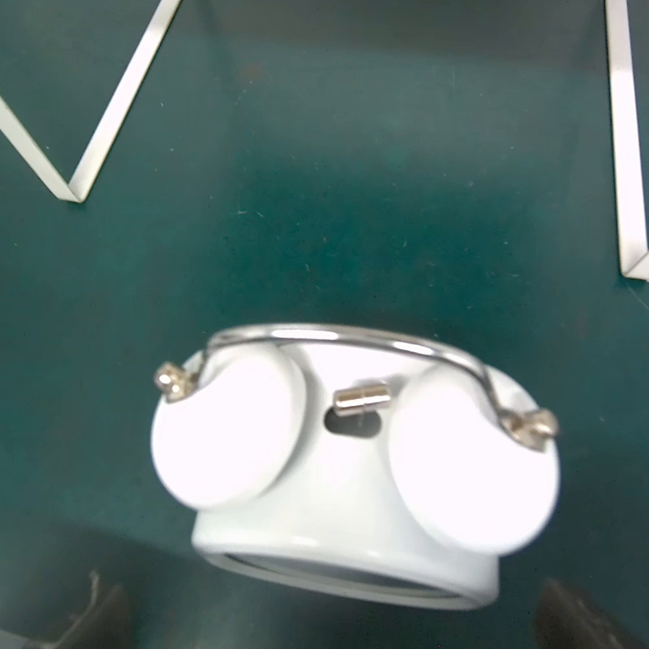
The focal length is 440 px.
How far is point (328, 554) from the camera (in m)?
0.090
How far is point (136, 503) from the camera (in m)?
0.180
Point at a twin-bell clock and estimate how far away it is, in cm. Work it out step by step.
Position in the image: (334, 497)
Edges: (151, 430), (558, 494)
Size in pixels = √((558 - 151)² + (494 - 430)²) = 412 px
True size ≈ 8.4 cm
Depth = focal length × true size / size in pixels = 440 × 8.4 / 412 = 9.0 cm
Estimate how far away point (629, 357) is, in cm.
19.0
